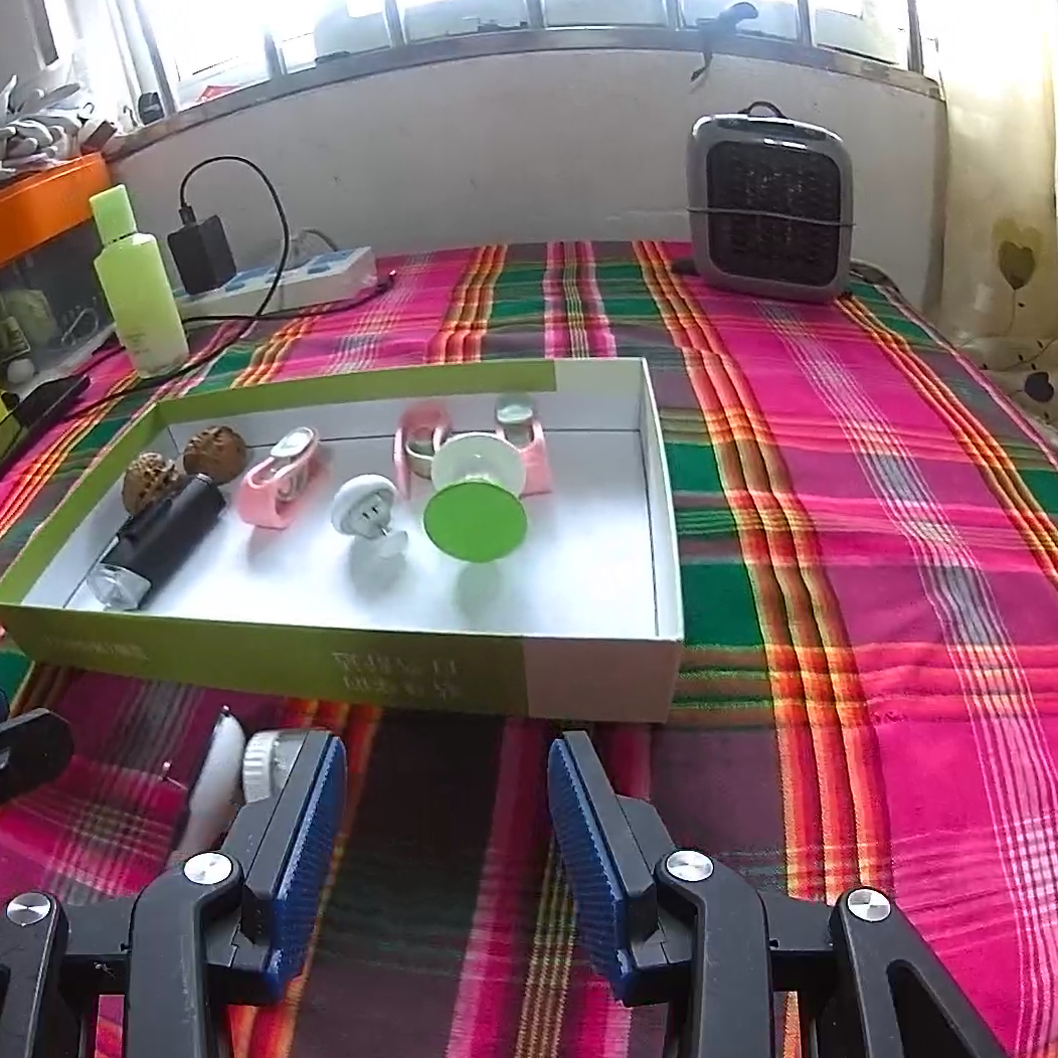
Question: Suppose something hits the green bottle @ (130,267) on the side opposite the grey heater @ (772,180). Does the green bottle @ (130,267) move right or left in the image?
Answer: right

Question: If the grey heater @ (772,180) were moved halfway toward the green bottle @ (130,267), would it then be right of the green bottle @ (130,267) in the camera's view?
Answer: yes

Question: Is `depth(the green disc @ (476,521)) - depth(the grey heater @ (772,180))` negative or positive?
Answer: negative

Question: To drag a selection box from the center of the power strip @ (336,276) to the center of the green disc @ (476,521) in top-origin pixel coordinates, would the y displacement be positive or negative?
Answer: positive

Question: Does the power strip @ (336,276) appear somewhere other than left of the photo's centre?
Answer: no

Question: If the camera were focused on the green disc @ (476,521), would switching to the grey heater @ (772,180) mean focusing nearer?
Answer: no

